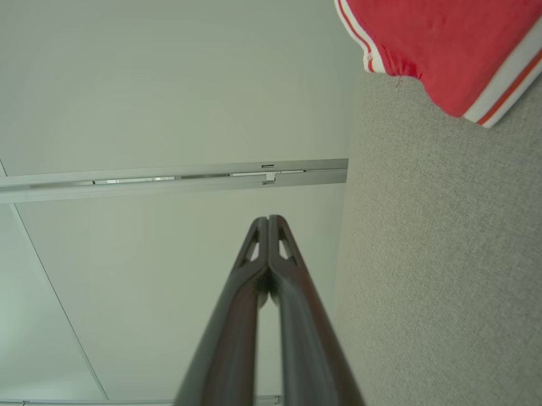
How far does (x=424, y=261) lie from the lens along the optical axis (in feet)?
0.65

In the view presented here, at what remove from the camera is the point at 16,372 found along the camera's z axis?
26.09 inches

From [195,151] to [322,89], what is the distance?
24.7 cm

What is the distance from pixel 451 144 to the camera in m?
0.16

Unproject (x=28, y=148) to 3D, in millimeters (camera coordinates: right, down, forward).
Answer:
(-412, -94, 448)

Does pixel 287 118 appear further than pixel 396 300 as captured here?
Yes

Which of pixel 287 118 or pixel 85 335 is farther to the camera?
pixel 85 335

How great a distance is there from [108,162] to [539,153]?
529 millimetres

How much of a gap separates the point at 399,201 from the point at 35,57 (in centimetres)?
54.0

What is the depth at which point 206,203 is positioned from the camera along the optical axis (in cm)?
51.3

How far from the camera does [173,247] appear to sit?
0.55 metres

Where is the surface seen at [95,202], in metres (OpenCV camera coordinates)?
(-0.319, -0.001, 0.494)

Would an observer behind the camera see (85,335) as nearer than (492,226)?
No

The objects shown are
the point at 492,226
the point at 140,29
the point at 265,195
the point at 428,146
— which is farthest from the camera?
the point at 265,195

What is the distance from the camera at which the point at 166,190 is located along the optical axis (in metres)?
0.50

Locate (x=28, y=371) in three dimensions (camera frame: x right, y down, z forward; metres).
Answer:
(-0.619, 0.432, 0.663)

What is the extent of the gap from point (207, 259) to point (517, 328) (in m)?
0.50

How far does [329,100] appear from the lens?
50.7cm

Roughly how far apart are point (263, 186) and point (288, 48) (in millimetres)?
232

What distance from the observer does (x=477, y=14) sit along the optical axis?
4.33 inches

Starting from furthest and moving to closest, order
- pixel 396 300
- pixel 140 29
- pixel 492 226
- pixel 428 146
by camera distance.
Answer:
pixel 140 29 → pixel 396 300 → pixel 428 146 → pixel 492 226

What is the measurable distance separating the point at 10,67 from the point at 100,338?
22.62 inches

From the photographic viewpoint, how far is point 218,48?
41.8 cm
